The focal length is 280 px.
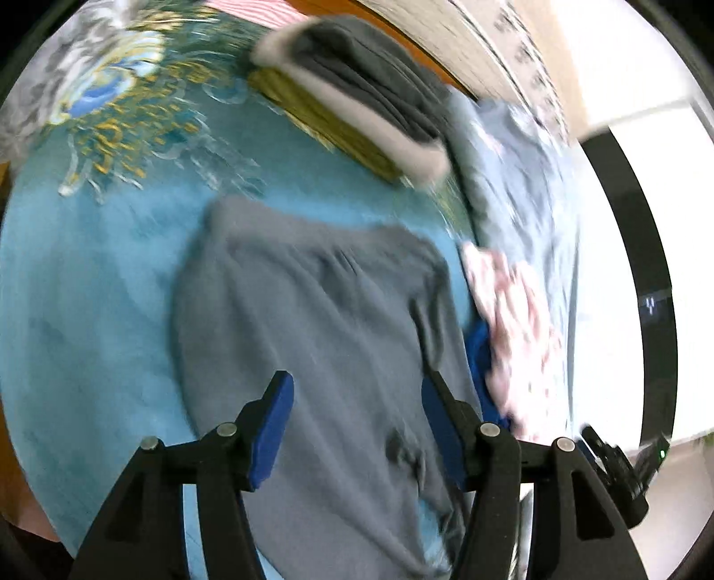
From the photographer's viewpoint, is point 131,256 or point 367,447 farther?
point 367,447

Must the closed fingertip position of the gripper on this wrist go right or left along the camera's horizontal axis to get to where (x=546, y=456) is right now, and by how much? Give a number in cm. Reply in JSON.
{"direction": "right", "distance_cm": 6.0}

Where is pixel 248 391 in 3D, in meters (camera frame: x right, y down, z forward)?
(-0.076, 0.062, 0.176)

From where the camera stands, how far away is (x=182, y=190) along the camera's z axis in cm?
18.8

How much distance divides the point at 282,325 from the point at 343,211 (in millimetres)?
175

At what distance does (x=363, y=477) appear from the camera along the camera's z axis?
0.229m

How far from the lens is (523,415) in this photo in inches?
14.23

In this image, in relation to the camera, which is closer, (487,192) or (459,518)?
(459,518)

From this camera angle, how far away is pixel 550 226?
2.216ft

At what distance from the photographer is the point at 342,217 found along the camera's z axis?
0.315 metres

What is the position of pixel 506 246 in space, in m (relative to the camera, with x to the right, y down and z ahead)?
(0.349, -0.130, 0.563)

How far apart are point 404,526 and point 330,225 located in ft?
1.194

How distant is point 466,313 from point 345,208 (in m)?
0.280

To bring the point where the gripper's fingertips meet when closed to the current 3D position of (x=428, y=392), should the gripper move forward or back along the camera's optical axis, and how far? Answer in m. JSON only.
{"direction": "back", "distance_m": 0.028}

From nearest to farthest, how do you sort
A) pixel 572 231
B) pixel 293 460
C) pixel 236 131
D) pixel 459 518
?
pixel 293 460 < pixel 236 131 < pixel 459 518 < pixel 572 231

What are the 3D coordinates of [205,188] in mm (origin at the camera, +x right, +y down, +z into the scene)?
(-135, -103, 205)

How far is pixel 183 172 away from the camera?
0.624 feet

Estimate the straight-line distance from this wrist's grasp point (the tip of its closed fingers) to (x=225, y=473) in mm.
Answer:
84

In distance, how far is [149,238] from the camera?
0.538 ft

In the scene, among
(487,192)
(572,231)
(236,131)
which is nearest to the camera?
(236,131)

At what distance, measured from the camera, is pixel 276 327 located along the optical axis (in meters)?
0.203

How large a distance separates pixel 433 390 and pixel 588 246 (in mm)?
1785

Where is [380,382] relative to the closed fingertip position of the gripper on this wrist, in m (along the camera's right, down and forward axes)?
(0.025, 0.048, 0.149)

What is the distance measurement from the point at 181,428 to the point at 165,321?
0.078 meters

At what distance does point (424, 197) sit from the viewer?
1.552 feet

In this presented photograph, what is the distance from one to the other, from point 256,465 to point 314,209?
270 mm

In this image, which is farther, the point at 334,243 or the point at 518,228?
the point at 518,228
